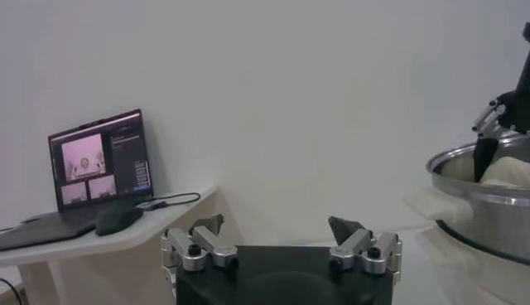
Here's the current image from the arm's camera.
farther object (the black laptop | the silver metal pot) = black laptop
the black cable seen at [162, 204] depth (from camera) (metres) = 0.647
